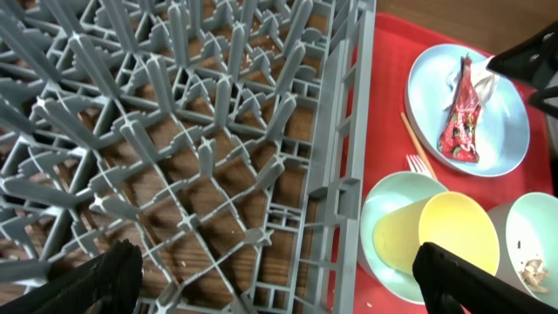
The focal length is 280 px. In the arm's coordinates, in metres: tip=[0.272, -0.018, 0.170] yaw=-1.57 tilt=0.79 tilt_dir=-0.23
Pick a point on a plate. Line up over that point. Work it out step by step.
Plate: pixel (502, 126)
Going straight down, the gripper lands at: (236, 251)
Gap right in the picture ≈ 0.354 m
Gap up in the picture ≈ 0.163 m
Picture right, in the arm's axes = (cos(yaw), sin(yaw)) = (cos(-1.57), sin(-1.57)) = (0.001, -1.000)
Picture up, in the arm's axes = (-sin(yaw), cos(yaw)) = (1.000, 0.001)
Move = gap right × picture right + gap up × picture up = 0.354 × (0.001, -1.000) + 0.163 × (1.000, 0.001) = (0.163, -0.354) m
Target = tip + move = (0.272, -0.018) + (0.163, -0.354) = (0.435, -0.372) m
Length of the move = √(0.163² + (-0.354)²) = 0.390 m
Lined up before moving (within 0.02 m)? 0.390 ≥ 0.02, so no
